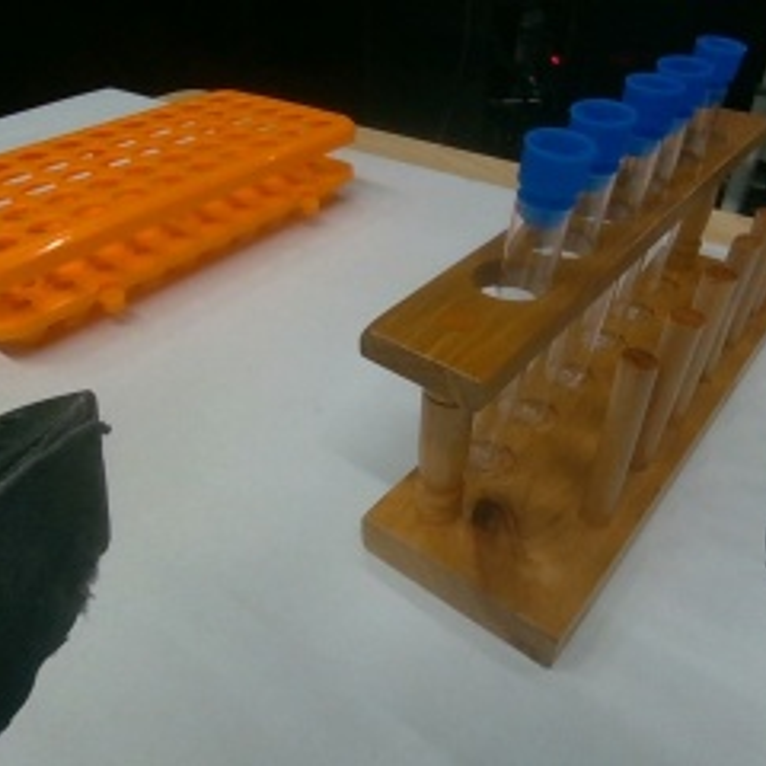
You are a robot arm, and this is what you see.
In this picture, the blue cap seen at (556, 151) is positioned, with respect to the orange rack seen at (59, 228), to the right.
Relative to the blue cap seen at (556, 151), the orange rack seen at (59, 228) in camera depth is farther.
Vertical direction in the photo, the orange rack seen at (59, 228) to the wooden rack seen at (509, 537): down.
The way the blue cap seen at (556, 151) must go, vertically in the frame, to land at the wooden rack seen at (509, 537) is down.
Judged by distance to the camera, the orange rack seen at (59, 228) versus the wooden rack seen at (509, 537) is farther.
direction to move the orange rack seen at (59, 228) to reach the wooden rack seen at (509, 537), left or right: right
